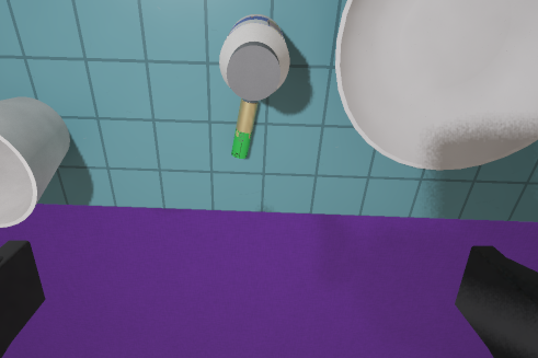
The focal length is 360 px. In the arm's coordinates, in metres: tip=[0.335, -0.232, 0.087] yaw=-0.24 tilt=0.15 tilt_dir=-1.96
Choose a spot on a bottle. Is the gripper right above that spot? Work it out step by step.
Bottle: at (254, 57)
Where the gripper would land: (257, 94)
Error right in the image ≈ -0.002 m
Error up in the image ≈ 0.024 m
Image right, in the arm's axes = (cos(yaw), sin(yaw)) = (cos(-0.24), sin(-0.24)) = (0.971, -0.238)
Image up, in the arm's axes = (-sin(yaw), cos(yaw)) = (0.238, 0.971)
Move = error right × image right + error up × image up = -0.002 × (0.971, -0.238) + 0.024 × (0.238, 0.971) = (0.004, 0.024) m
Target = tip + move = (0.335, -0.232) + (0.004, 0.024) = (0.339, -0.208) m
Distance to move = √(0.004² + 0.024²) = 0.024 m
Lined up (within 0.02 m)? 0.024 ≥ 0.02, so no
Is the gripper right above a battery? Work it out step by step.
Battery: at (243, 128)
Where the gripper would land: (257, 94)
Error right in the image ≈ -0.011 m
Error up in the image ≈ -0.046 m
Image right, in the arm's axes = (cos(yaw), sin(yaw)) = (cos(-0.24), sin(-0.24)) = (0.971, -0.238)
Image up, in the arm's axes = (-sin(yaw), cos(yaw)) = (0.238, 0.971)
Move = error right × image right + error up × image up = -0.011 × (0.971, -0.238) + (-0.046) × (0.238, 0.971) = (-0.022, -0.042) m
Target = tip + move = (0.335, -0.232) + (-0.022, -0.042) = (0.313, -0.274) m
Distance to move = √((-0.022)² + (-0.042)²) = 0.047 m
Lined up (within 0.02 m)? 0.047 ≥ 0.02, so no
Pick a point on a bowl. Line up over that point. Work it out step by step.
Bowl: at (464, 74)
Where the gripper would land: (257, 94)
Error right in the image ≈ 0.159 m
Error up in the image ≈ -0.002 m
Image right, in the arm's axes = (cos(yaw), sin(yaw)) = (cos(-0.24), sin(-0.24)) = (0.971, -0.238)
Image up, in the arm's axes = (-sin(yaw), cos(yaw)) = (0.238, 0.971)
Move = error right × image right + error up × image up = 0.159 × (0.971, -0.238) + (-0.002) × (0.238, 0.971) = (0.154, -0.040) m
Target = tip + move = (0.335, -0.232) + (0.154, -0.040) = (0.489, -0.272) m
Distance to move = √(0.154² + (-0.040)²) = 0.159 m
Lined up before moving (within 0.02 m)? 0.159 ≥ 0.02, so no
